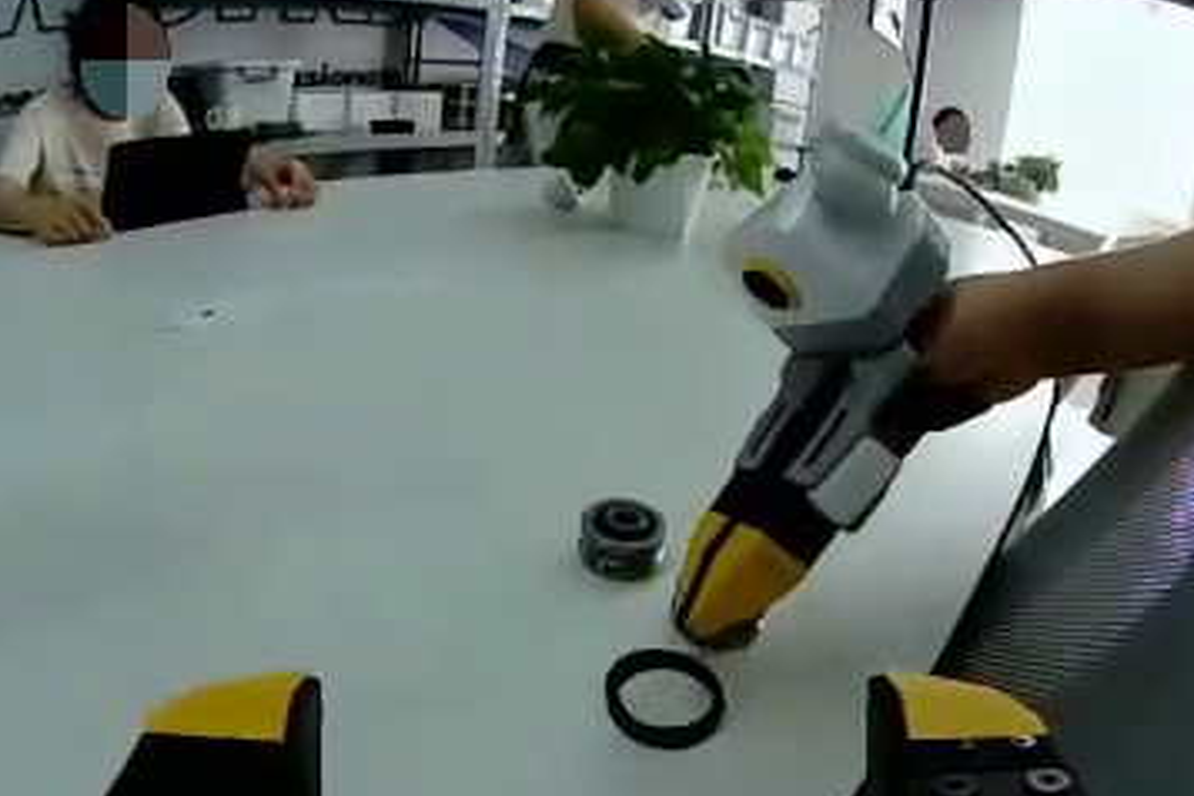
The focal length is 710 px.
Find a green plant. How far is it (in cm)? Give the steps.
Position in the image: (640, 108)
Edge pixels: (542, 110), (753, 118)
Span in the image = sqrt((753 - 542)^2 + (118 - 110)^2) = 211 px
Real span: about 29.7 cm
Distance from the camera = focal length * real span / span in the image = 710 * 29.7 / 211 = 99.9 cm
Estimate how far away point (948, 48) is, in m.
4.941
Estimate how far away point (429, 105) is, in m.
2.753
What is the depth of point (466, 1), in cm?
237.1
